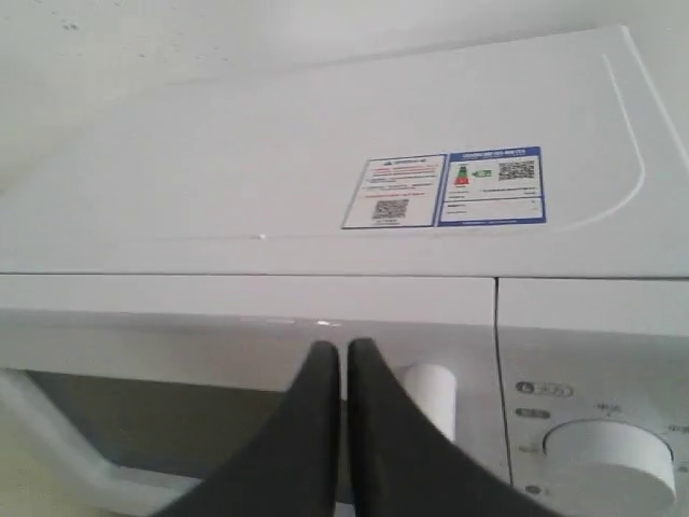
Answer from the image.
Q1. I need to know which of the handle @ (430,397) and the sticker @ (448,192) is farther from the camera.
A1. the sticker

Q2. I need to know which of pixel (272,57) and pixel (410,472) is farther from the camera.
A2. pixel (272,57)

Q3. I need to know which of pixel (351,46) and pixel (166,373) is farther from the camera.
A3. pixel (351,46)

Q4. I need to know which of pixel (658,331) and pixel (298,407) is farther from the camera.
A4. pixel (658,331)

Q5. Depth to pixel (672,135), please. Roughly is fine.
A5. 25 centimetres

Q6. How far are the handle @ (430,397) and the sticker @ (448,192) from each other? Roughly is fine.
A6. 10 centimetres

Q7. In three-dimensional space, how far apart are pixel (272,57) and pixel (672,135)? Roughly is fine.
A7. 35 centimetres

